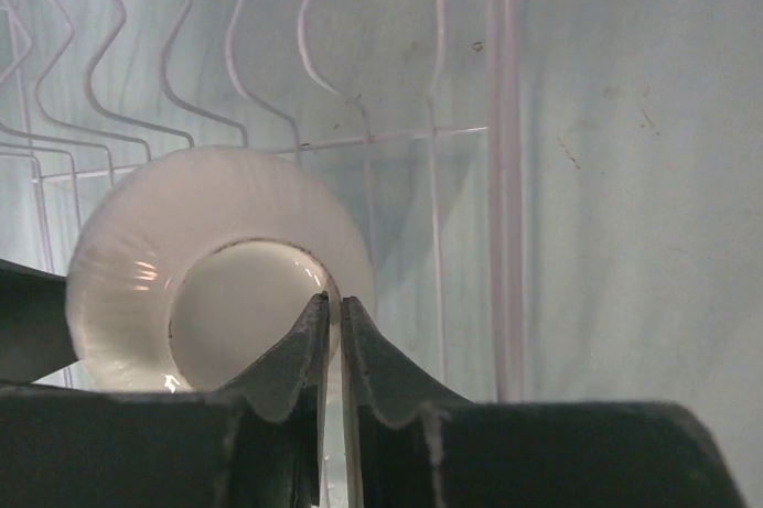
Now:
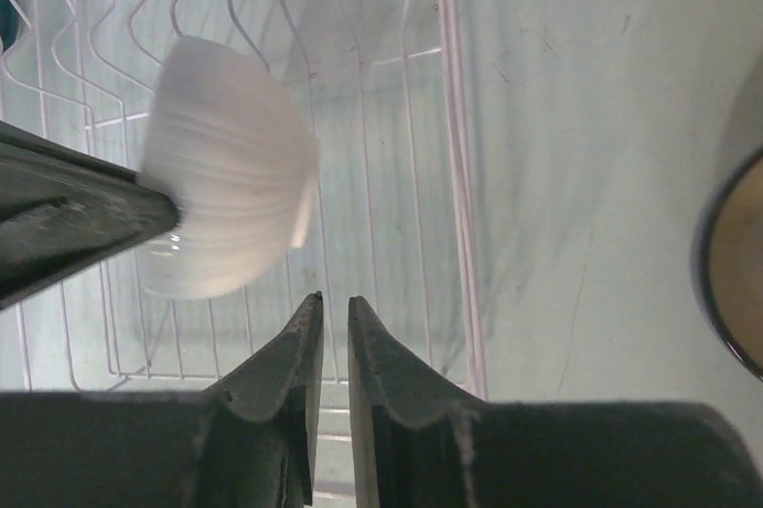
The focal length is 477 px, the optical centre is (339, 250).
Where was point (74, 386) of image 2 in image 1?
hidden
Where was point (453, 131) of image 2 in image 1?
[500, 233]
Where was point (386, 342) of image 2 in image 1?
on the gripper
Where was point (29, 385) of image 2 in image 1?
hidden
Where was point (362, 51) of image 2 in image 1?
[374, 104]
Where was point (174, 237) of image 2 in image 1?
moved
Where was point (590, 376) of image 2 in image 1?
out of view
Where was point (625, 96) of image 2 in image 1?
out of view
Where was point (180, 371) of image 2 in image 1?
hidden
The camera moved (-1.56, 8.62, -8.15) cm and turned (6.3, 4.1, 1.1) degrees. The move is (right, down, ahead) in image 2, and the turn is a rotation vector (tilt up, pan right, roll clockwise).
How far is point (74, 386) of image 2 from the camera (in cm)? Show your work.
In image 1: hidden, so can't triangulate
Estimated depth ≈ 41.0 cm
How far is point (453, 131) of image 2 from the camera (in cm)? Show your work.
In image 1: (500, 233)
Lens distortion: small
Without the rotation = (500, 233) rotated by (-6.3, -4.1, -1.1) degrees = (463, 283)
Parallax in y = 283 - 131 = 152 px
Pixels from centre = 283 - 250 = 33 px
Depth = (focal length * move down - pixels from centre * move ahead) / parallax = (477 * 8.62 - 33 * (-8.15)) / 152 = (4111.74 - (-268.95)) / 152 = 4380.69 / 152 = 28.8 cm
